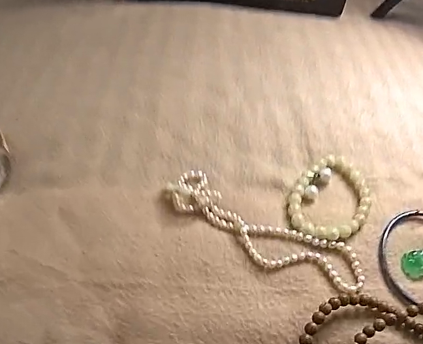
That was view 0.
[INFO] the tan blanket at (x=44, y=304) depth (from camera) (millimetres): 198
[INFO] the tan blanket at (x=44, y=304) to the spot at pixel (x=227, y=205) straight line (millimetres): 120
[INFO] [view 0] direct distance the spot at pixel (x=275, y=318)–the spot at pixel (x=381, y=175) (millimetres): 132
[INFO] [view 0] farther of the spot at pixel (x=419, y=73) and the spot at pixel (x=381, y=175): spot at pixel (x=419, y=73)
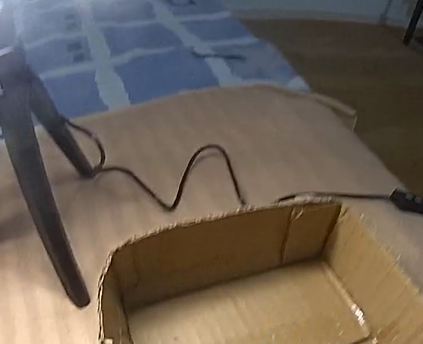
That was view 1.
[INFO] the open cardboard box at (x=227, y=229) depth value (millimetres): 252
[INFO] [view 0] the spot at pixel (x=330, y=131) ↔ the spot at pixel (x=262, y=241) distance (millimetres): 109
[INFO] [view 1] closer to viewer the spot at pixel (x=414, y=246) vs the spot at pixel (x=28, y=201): spot at pixel (x=28, y=201)
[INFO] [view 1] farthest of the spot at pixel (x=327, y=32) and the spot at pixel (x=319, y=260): spot at pixel (x=327, y=32)
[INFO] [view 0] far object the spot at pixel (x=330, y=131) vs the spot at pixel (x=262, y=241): spot at pixel (x=330, y=131)
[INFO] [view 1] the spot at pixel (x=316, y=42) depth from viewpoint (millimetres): 1528
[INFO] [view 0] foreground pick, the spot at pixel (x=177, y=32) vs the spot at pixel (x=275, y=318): spot at pixel (x=275, y=318)
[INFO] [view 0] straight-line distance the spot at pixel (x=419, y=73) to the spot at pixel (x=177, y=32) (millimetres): 234
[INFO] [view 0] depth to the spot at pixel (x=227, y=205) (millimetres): 240
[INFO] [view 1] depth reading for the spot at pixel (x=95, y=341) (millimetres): 248
